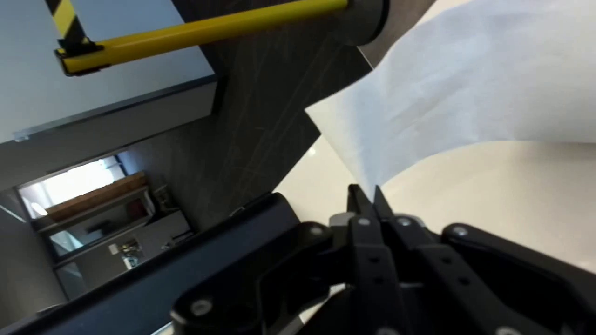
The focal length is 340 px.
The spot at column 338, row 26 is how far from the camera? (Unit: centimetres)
147.3 centimetres.
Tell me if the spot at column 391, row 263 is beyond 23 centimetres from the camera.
No.
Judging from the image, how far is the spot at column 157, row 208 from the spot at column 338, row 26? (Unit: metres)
6.632 metres.
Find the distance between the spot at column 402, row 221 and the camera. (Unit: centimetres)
12.8 centimetres.
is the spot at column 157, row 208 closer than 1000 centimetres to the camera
Yes.
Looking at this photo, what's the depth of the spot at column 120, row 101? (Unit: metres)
2.512 metres.
